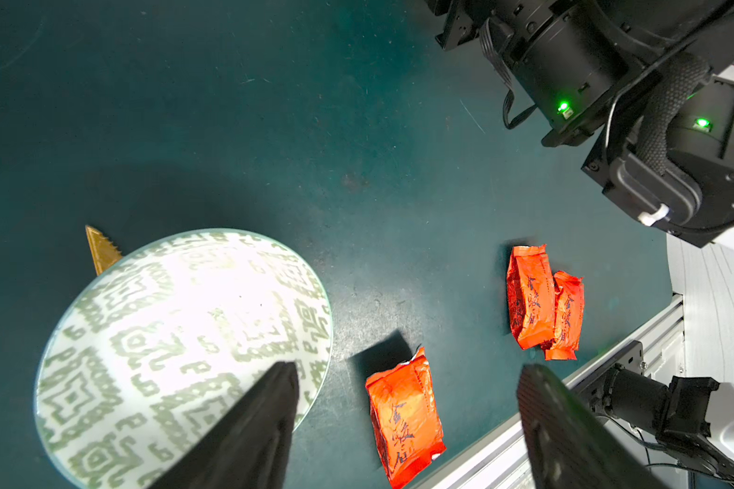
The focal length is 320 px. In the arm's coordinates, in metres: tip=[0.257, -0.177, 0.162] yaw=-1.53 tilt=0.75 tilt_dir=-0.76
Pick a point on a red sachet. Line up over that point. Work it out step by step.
Red sachet: pixel (400, 390)
Going straight down, the gripper lands at: (310, 303)
Error right in the image ~ 0.076 m
Error up in the image ~ -0.079 m
Image right, in the arm's axes = (cos(yaw), sin(yaw)) = (cos(-1.53), sin(-1.53)) = (0.041, -0.999)
Image up, in the arm's axes = (-sin(yaw), cos(yaw)) = (0.999, 0.041)
Move = error right * image right + error up * image up = 0.076 * (0.041, -0.999) + (-0.079) * (0.999, 0.041) = (-0.076, -0.079) m
New position = tip + move = (0.257, -0.177) + (-0.076, -0.079) = (0.181, -0.256) m
Distance to move = sqrt((-0.076)**2 + (-0.079)**2) = 0.110 m
Lined up before moving (within 0.02 m)? 0.110 >= 0.02, so no
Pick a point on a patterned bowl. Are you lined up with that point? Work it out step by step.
Patterned bowl: pixel (209, 305)
Going straight down, the gripper lands at: (310, 303)
Error right in the image ~ -0.048 m
Error up in the image ~ -0.003 m
Image right, in the arm's axes = (cos(yaw), sin(yaw)) = (cos(-1.53), sin(-1.53)) = (0.041, -0.999)
Image up, in the arm's axes = (-sin(yaw), cos(yaw)) = (0.999, 0.041)
Move = error right * image right + error up * image up = -0.048 * (0.041, -0.999) + (-0.003) * (0.999, 0.041) = (-0.005, 0.048) m
New position = tip + move = (0.257, -0.177) + (-0.005, 0.048) = (0.252, -0.129) m
Distance to move = sqrt((-0.005)**2 + 0.048**2) = 0.048 m
Lined up (within 0.02 m)? 0.048 >= 0.02, so no
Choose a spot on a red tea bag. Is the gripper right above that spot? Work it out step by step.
Red tea bag: pixel (560, 349)
Going straight down, the gripper lands at: (310, 303)
Error right in the image ~ 0.293 m
Error up in the image ~ -0.100 m
Image right, in the arm's axes = (cos(yaw), sin(yaw)) = (cos(-1.53), sin(-1.53)) = (0.041, -0.999)
Image up, in the arm's axes = (-sin(yaw), cos(yaw)) = (0.999, 0.041)
Move = error right * image right + error up * image up = 0.293 * (0.041, -0.999) + (-0.100) * (0.999, 0.041) = (-0.088, -0.297) m
New position = tip + move = (0.257, -0.177) + (-0.088, -0.297) = (0.169, -0.474) m
Distance to move = sqrt((-0.088)**2 + (-0.297)**2) = 0.310 m
Lined up (within 0.02 m)? 0.310 >= 0.02, so no
